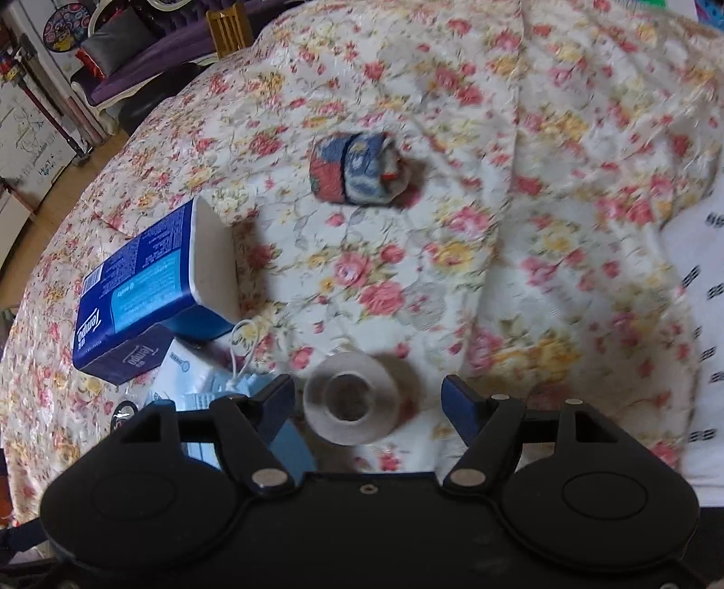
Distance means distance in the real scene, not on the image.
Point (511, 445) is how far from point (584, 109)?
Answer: 332 mm
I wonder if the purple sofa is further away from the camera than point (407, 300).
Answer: yes
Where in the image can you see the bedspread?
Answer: (565, 226)
